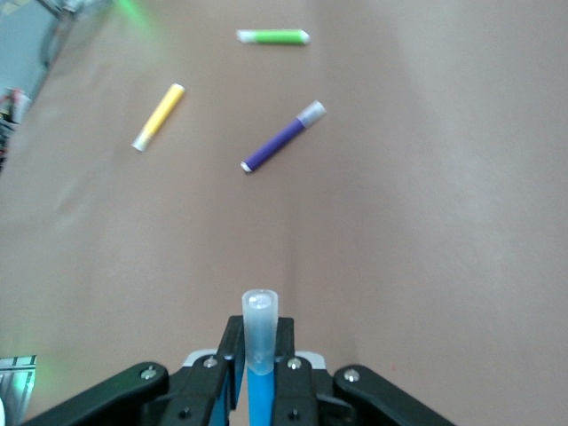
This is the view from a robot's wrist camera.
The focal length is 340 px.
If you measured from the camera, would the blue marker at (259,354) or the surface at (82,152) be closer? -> blue marker at (259,354)
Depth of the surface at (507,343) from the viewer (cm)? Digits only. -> 28.3
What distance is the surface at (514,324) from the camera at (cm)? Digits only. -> 28.6
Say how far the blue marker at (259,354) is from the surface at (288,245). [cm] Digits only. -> 25.4
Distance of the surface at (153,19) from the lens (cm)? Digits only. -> 72.7
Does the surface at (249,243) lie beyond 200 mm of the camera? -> yes
